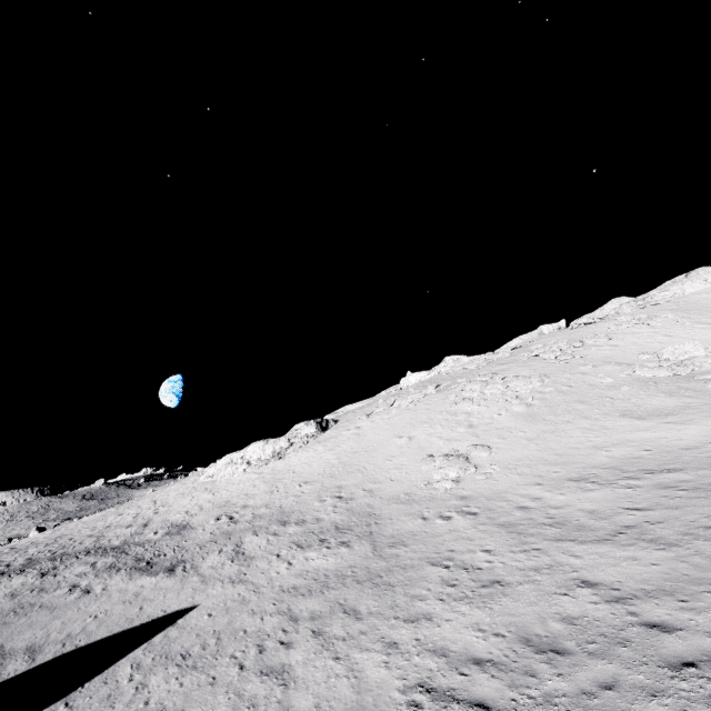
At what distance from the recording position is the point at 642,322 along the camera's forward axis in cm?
3816

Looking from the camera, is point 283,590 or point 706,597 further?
point 283,590

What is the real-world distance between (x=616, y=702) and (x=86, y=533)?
1513 inches

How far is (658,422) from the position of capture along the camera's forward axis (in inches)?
754

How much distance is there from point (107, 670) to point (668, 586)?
1584 cm

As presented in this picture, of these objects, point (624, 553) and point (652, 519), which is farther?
point (652, 519)

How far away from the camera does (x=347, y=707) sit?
7.68m

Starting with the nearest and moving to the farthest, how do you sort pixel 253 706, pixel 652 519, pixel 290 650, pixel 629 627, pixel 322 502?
pixel 629 627 < pixel 253 706 < pixel 290 650 < pixel 652 519 < pixel 322 502

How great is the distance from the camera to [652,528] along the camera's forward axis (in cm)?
1091

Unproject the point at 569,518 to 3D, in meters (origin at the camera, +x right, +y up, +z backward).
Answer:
(7.84, -5.97, -13.04)

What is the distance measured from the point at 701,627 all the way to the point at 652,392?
20.0 metres

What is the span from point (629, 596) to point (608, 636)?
154cm

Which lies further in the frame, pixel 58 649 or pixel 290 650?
pixel 58 649

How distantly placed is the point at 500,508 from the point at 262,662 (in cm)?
1067

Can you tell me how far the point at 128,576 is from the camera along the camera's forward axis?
58.1ft

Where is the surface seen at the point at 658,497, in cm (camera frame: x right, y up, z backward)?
(1074, -503, -1262)

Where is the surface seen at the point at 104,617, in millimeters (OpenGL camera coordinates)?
(-9976, -10418, -14156)

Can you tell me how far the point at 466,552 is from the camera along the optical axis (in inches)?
501

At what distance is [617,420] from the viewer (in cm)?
2083

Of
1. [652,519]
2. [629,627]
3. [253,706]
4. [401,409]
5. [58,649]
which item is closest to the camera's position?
[629,627]

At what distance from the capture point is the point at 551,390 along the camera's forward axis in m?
27.4

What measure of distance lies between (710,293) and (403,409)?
41.0 m

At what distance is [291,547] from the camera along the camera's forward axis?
1723cm
